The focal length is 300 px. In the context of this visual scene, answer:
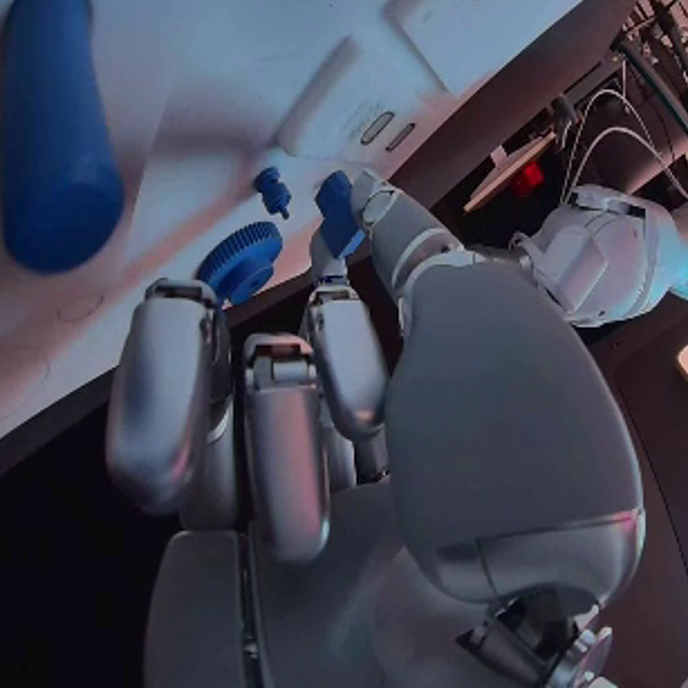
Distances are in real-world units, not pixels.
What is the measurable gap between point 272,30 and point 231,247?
0.367 feet

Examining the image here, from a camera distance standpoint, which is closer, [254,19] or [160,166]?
[254,19]

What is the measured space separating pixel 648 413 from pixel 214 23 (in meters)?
2.546

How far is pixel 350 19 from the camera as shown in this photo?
86mm

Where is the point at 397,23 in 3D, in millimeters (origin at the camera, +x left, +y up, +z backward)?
(-17, 104, -93)

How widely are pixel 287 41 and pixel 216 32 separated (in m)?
0.028

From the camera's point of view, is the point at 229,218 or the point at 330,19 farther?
the point at 229,218

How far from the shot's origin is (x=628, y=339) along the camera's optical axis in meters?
1.866

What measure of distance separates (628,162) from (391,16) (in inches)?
64.91

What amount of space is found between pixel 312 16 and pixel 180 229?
96mm

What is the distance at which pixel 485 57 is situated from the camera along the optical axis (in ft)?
0.475

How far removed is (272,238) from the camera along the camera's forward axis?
0.619ft

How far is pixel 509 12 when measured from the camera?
0.108m

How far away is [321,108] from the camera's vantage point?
0.373 feet

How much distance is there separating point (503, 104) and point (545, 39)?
99mm

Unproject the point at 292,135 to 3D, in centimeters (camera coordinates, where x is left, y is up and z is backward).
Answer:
(2.5, 7.3, -12.2)

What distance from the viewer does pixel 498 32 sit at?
124 mm

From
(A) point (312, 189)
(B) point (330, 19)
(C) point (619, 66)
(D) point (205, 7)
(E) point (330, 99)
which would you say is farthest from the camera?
(C) point (619, 66)

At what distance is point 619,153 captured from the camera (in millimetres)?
916

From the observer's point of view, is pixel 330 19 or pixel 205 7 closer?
pixel 205 7

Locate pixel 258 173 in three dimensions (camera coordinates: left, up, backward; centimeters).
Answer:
(4.5, 6.7, -14.1)

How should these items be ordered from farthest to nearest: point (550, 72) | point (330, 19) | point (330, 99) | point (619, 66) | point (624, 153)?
point (624, 153) > point (619, 66) > point (550, 72) > point (330, 99) > point (330, 19)

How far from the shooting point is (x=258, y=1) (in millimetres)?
63
